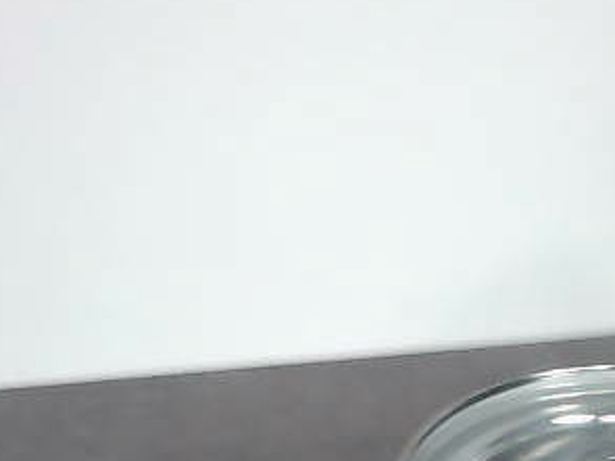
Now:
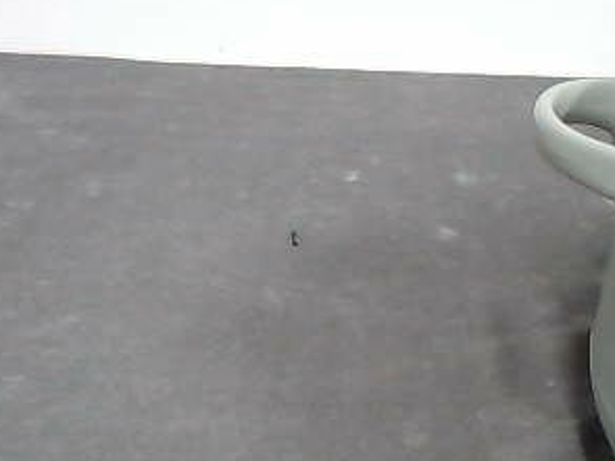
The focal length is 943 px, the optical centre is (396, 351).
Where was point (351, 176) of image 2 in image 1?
out of view
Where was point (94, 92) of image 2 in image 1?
out of view
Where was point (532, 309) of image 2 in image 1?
out of view
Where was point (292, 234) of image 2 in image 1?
out of view
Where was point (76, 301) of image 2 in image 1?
out of view
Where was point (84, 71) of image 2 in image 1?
out of view
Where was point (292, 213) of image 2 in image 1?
out of view
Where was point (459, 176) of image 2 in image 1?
out of view
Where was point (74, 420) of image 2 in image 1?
out of view
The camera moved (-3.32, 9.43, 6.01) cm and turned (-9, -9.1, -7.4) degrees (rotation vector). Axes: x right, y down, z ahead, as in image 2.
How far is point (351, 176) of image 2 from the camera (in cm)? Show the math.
Same point in image 1: out of view, so can't triangulate
Depth ≈ 54.1 cm
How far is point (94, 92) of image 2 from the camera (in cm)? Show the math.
Same point in image 1: out of view, so can't triangulate
Depth ≈ 64.4 cm
